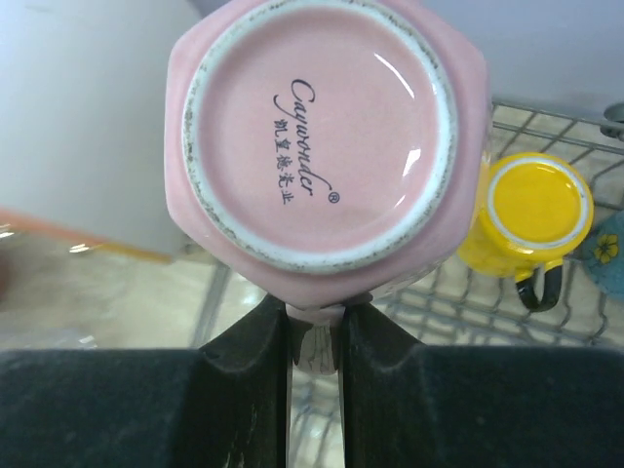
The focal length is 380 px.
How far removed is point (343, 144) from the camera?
0.066m

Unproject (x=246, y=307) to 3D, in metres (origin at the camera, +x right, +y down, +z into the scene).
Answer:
(-0.073, 0.069, 0.386)

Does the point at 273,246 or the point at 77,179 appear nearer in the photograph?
the point at 273,246

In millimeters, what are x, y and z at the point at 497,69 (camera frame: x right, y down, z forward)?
(145, -137, 307)

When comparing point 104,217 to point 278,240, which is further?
point 104,217

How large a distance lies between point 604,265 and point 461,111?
0.323 m

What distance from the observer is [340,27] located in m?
0.062

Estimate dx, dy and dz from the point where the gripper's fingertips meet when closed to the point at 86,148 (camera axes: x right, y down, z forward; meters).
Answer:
(-0.128, -0.066, 0.061)

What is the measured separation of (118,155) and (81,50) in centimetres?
5.7

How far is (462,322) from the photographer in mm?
352

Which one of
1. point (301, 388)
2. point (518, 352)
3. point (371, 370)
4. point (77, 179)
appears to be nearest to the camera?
point (518, 352)

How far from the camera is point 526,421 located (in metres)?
0.031

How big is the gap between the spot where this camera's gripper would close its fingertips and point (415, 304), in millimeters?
235

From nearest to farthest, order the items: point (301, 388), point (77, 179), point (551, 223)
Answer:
point (77, 179) → point (551, 223) → point (301, 388)

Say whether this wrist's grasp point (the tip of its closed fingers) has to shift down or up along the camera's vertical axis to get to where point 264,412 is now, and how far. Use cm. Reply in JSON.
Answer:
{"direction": "down", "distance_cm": 2.0}

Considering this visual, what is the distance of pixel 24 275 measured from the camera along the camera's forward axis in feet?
1.412

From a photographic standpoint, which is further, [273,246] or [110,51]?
[110,51]

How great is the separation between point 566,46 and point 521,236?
0.462 feet

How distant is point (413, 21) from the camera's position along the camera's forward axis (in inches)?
2.51

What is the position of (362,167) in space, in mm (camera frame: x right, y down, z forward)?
(8, -12, 66)

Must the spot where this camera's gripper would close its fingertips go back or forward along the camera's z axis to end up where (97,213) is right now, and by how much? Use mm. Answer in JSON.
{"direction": "forward", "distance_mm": 70}

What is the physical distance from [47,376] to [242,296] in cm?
36.3

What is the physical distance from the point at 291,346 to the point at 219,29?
81mm

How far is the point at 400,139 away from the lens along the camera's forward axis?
0.065 meters

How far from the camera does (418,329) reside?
357mm

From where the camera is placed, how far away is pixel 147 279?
16.03 inches

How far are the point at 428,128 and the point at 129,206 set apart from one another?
22.0 cm
